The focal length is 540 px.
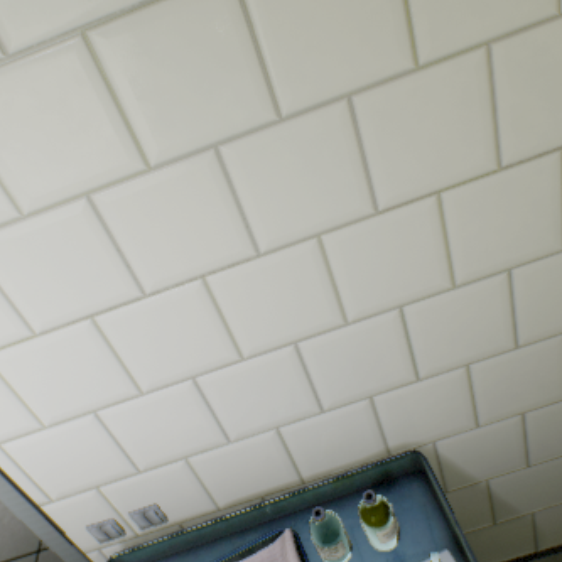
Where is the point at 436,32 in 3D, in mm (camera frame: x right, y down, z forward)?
(259, -418, 908)

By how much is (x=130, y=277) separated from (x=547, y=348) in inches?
40.3

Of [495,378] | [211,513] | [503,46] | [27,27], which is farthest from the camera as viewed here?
[211,513]

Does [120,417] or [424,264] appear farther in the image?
[120,417]

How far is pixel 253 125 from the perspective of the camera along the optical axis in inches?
37.2

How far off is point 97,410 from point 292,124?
2.63 feet

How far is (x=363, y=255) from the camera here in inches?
44.7

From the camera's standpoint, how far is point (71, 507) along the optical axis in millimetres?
1440

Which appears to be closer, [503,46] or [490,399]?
[503,46]

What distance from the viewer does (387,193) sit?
3.49 feet

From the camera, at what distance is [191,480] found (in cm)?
145

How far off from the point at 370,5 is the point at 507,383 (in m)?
1.00

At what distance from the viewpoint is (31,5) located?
79 cm

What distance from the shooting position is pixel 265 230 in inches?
41.9

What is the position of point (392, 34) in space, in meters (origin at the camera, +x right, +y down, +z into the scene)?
(0.18, -0.41, 0.90)

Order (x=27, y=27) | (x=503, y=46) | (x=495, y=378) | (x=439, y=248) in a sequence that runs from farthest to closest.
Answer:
(x=495, y=378) > (x=439, y=248) > (x=503, y=46) > (x=27, y=27)

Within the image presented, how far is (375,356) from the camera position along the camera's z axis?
1303 mm

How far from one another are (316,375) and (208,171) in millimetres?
581

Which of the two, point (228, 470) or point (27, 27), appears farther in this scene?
point (228, 470)

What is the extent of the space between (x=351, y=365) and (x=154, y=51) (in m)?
0.82

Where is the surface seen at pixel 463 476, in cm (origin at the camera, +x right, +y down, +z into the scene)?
(53, 57, 163)

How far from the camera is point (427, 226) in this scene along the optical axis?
1122mm

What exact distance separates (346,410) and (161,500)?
0.57m
